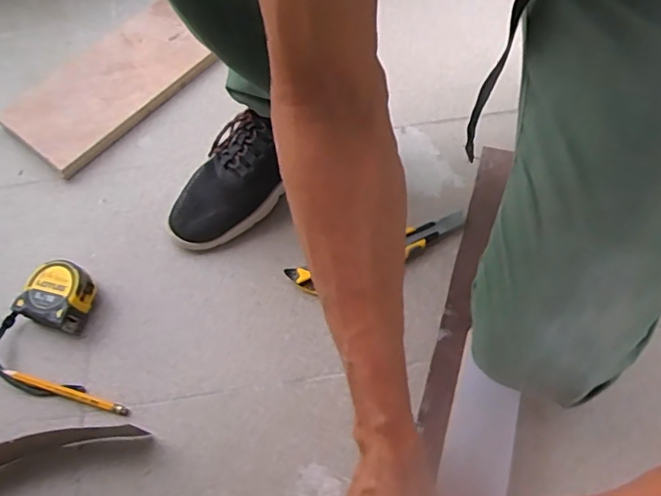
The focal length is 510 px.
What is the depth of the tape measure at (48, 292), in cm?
53.8
